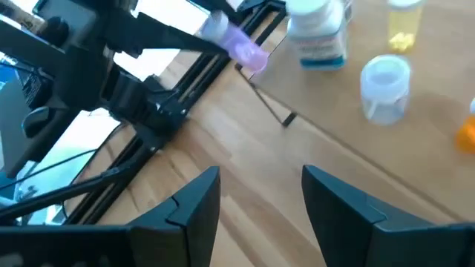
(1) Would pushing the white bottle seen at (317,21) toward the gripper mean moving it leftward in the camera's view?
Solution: yes
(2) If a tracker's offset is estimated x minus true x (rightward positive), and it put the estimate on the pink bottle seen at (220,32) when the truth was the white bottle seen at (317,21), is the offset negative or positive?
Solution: negative
